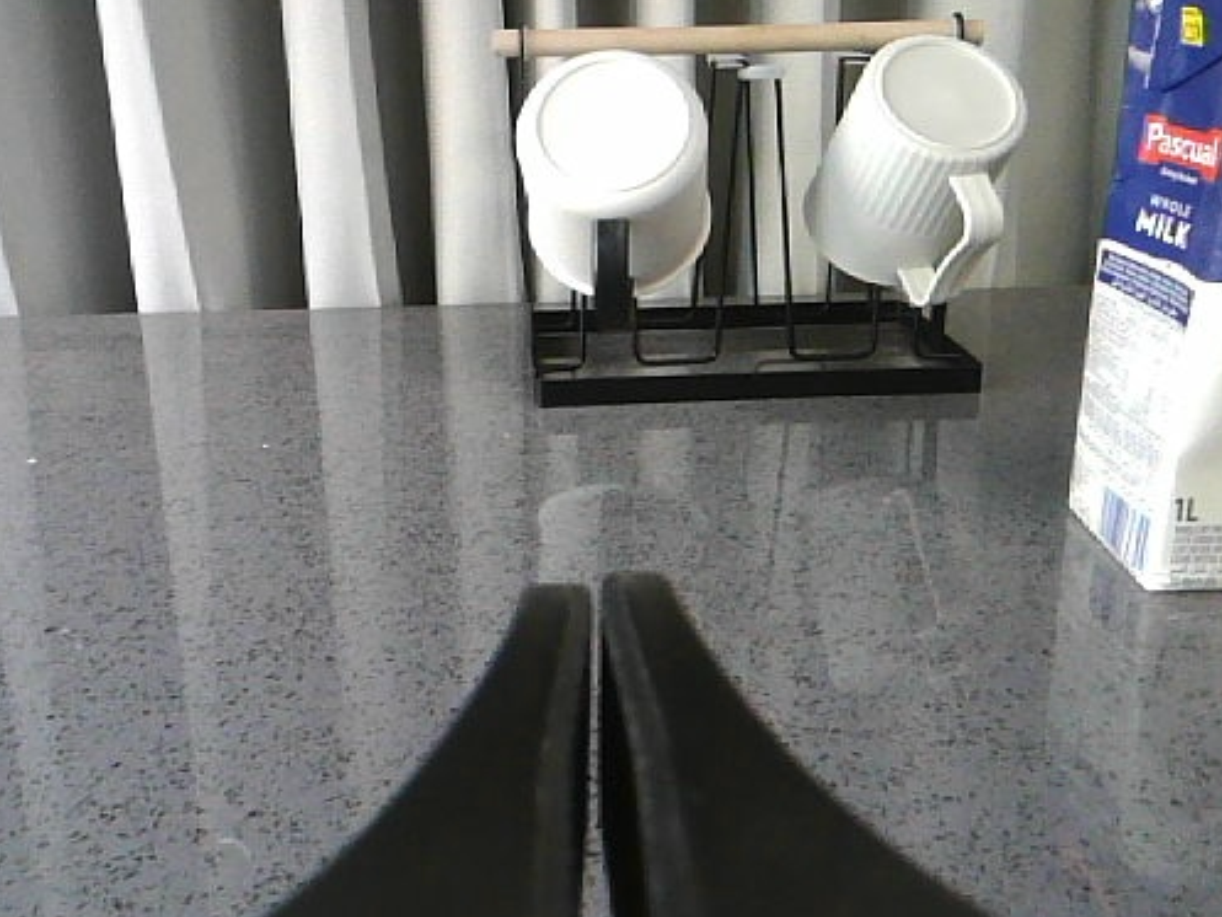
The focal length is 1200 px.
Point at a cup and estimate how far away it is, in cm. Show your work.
Position in the image: (903, 210)
Opposite edges: (870, 281), (980, 50)
Size in pixels = sqrt((980 - 870)^2 + (281 - 50)^2) = 256 px
Physical size: about 11.7 cm
Distance = focal length * physical size / size in pixels = 1200 * 11.7 / 256 = 54.8 cm
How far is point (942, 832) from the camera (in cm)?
29.9
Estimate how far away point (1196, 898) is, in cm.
27.7
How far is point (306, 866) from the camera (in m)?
0.29
